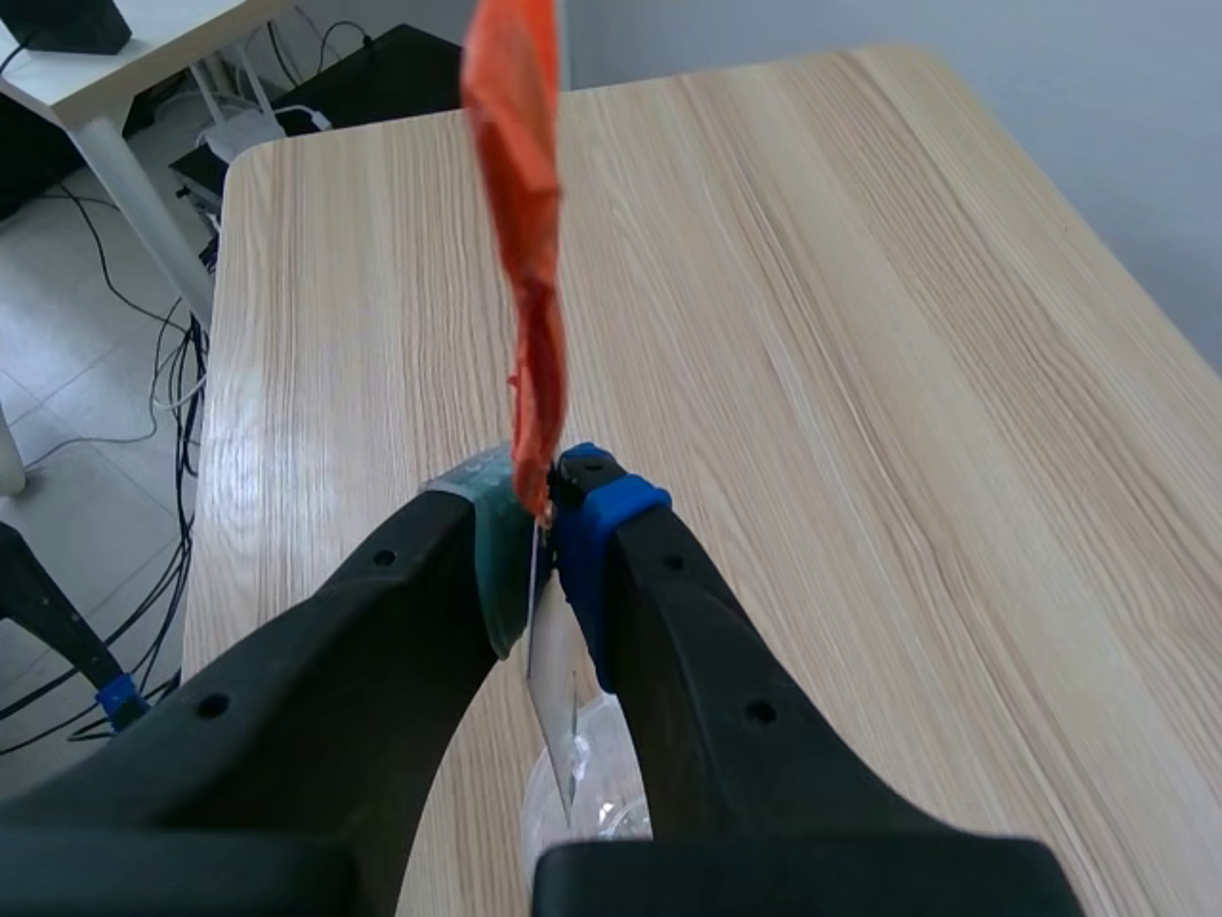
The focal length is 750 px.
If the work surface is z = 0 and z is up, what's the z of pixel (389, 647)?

27.9 cm

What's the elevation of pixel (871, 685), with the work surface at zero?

0.0 cm

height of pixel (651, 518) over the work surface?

26.9 cm

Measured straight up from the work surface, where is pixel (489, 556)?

26.2 cm

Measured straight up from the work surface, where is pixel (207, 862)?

30.7 cm

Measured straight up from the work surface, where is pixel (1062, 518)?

0.0 cm

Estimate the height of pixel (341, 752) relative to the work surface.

28.0 cm

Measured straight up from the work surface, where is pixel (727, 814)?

29.5 cm

